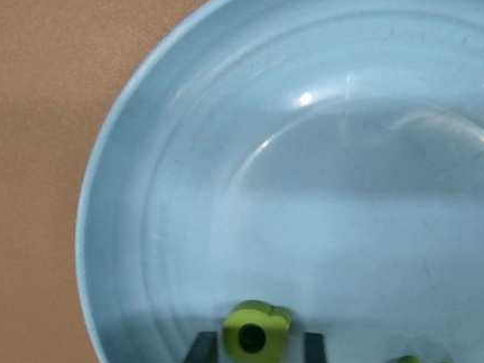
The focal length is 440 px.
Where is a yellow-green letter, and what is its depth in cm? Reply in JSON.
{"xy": [257, 337], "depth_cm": 16.1}
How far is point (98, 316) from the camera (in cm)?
14.9
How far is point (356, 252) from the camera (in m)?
0.156
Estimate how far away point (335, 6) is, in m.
0.129
